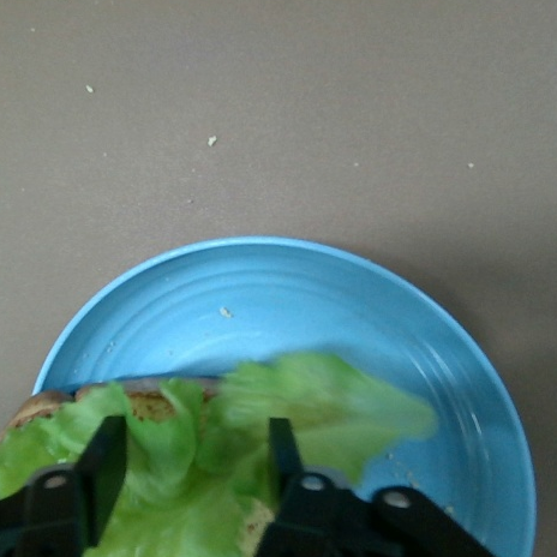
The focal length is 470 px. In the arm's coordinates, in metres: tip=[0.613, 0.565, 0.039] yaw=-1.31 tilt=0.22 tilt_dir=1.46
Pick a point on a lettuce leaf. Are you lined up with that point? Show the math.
Lettuce leaf: at (204, 445)
Going straight down, the gripper lands at: (199, 443)
Error right in the image ≈ 0.004 m
Error up in the image ≈ 0.002 m
Image right, in the arm's axes = (cos(yaw), sin(yaw)) = (cos(-1.31), sin(-1.31)) = (0.258, -0.966)
Image up, in the arm's axes = (-sin(yaw), cos(yaw)) = (0.966, 0.258)
Move = error right × image right + error up × image up = 0.004 × (0.258, -0.966) + 0.002 × (0.966, 0.258) = (0.003, -0.003) m
Goal = tip + move = (0.613, 0.565) + (0.003, -0.003) = (0.616, 0.562) m
Length of the move = √(0.003² + (-0.003)²) = 0.004 m
Lined up (within 0.02 m)? 0.004 < 0.02, so yes
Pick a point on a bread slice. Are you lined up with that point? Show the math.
Bread slice: at (137, 402)
Going straight down, the gripper lands at: (199, 443)
Error right in the image ≈ -0.018 m
Error up in the image ≈ 0.018 m
Image right, in the arm's axes = (cos(yaw), sin(yaw)) = (cos(-1.31), sin(-1.31)) = (0.258, -0.966)
Image up, in the arm's axes = (-sin(yaw), cos(yaw)) = (0.966, 0.258)
Move = error right × image right + error up × image up = -0.018 × (0.258, -0.966) + 0.018 × (0.966, 0.258) = (0.013, 0.022) m
Goal = tip + move = (0.613, 0.565) + (0.013, 0.022) = (0.626, 0.587) m
Length of the move = √(0.013² + 0.022²) = 0.026 m
Lined up (within 0.02 m)? 0.026 ≥ 0.02, so no
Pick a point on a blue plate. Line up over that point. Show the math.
Blue plate: at (323, 310)
Going straight down, the gripper lands at: (199, 443)
Error right in the image ≈ 0.043 m
Error up in the image ≈ 0.044 m
Image right, in the arm's axes = (cos(yaw), sin(yaw)) = (cos(-1.31), sin(-1.31)) = (0.258, -0.966)
Image up, in the arm's axes = (-sin(yaw), cos(yaw)) = (0.966, 0.258)
Move = error right × image right + error up × image up = 0.043 × (0.258, -0.966) + 0.044 × (0.966, 0.258) = (0.054, -0.030) m
Goal = tip + move = (0.613, 0.565) + (0.054, -0.030) = (0.667, 0.535) m
Length of the move = √(0.054² + (-0.030)²) = 0.062 m
Lined up before moving (within 0.02 m)? 0.062 ≥ 0.02, so no
